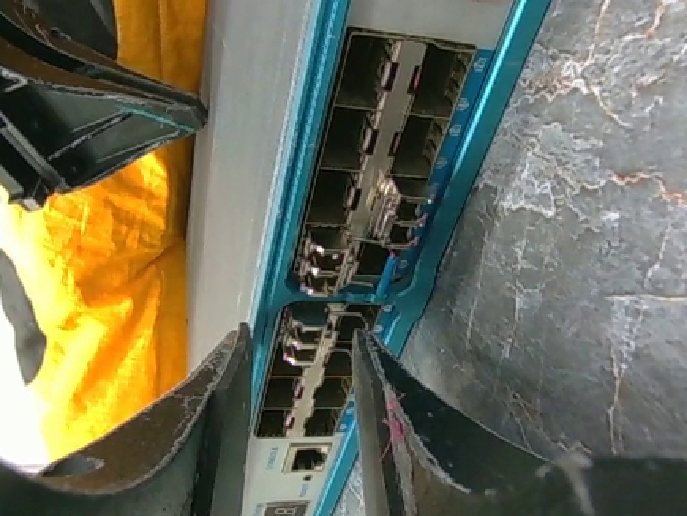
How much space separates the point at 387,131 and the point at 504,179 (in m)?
0.025

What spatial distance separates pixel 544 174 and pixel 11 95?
0.270 metres

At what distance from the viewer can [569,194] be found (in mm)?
106

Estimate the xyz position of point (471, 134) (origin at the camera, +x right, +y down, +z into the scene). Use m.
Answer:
(0.026, -0.025, 0.128)

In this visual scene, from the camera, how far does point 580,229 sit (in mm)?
103

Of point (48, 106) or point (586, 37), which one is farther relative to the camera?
point (48, 106)

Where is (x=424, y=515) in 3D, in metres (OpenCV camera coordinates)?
(0.007, 0.023, 0.055)

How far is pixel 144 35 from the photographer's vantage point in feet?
1.171

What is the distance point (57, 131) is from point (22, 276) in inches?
6.55

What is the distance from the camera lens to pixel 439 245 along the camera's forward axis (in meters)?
0.145

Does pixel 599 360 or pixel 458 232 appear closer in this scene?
pixel 599 360

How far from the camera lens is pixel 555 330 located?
0.108 m

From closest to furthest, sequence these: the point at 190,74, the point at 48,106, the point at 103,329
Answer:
the point at 48,106 < the point at 190,74 < the point at 103,329

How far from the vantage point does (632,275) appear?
91mm

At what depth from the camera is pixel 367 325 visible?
0.157 metres

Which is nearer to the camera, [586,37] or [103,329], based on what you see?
[586,37]

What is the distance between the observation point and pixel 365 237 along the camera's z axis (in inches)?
5.44

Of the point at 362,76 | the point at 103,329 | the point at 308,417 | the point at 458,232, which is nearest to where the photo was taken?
the point at 362,76

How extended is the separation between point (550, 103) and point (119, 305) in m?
0.387

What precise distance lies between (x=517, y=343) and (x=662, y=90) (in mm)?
51

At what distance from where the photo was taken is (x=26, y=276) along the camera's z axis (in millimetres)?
423

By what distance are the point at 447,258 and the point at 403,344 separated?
0.031 meters

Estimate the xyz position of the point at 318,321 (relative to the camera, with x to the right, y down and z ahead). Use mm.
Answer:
(-6, 15, 148)
